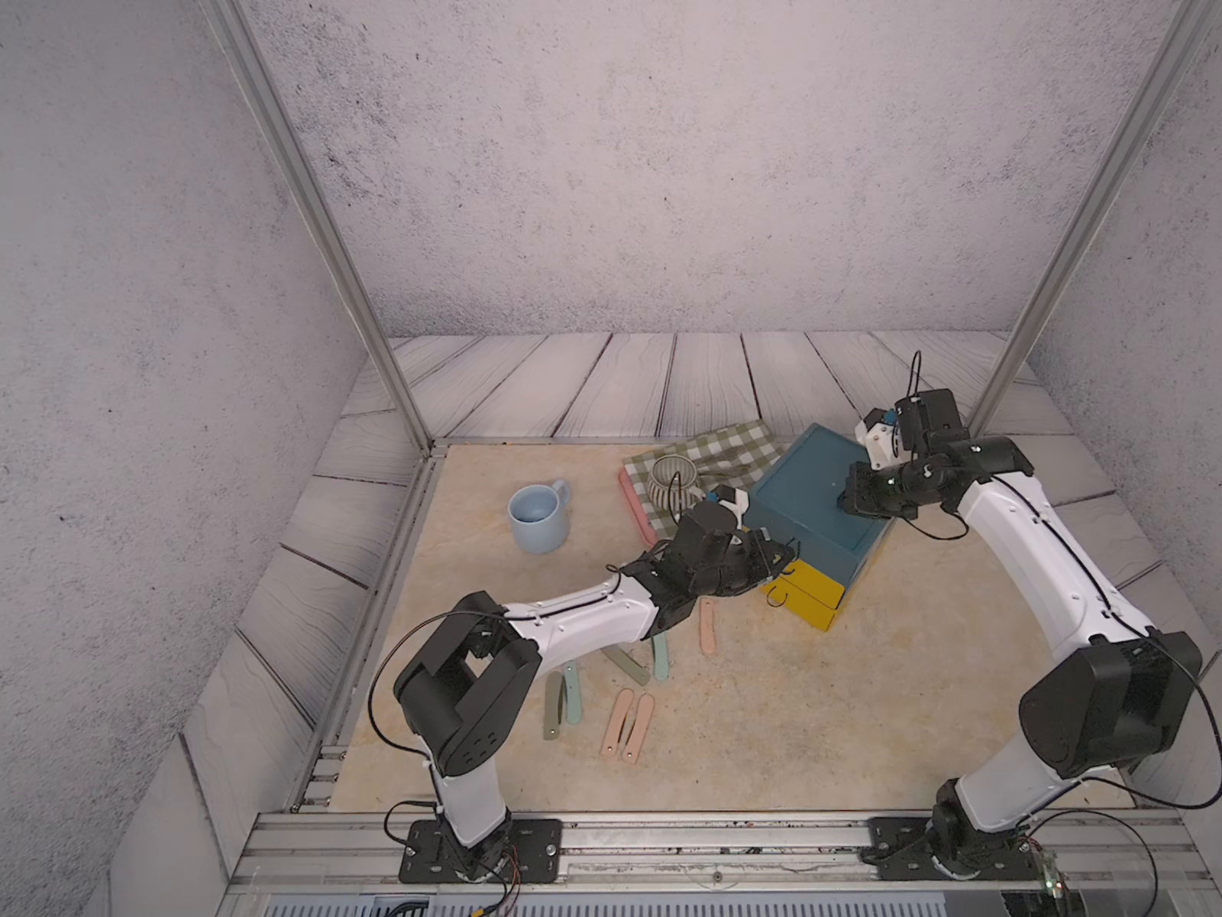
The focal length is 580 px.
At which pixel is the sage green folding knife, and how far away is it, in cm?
(555, 682), 89.2 cm
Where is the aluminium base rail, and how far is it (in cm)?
(1129, 851), 76.0 cm
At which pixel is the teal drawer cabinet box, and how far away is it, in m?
(806, 485), 0.868 m
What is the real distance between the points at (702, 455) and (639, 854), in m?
0.709
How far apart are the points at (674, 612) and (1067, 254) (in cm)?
86.8
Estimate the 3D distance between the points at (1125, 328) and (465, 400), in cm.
114.8
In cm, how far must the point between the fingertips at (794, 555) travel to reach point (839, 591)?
9.1
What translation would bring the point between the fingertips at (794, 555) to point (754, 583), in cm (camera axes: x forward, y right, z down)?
-7.2, -6.9, 2.7
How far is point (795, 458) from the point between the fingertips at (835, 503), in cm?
10.4
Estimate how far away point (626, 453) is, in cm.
121.7
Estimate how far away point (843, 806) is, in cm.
78.5
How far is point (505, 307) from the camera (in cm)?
103.8
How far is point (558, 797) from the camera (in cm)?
79.6
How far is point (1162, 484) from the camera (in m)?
0.791
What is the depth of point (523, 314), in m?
1.055
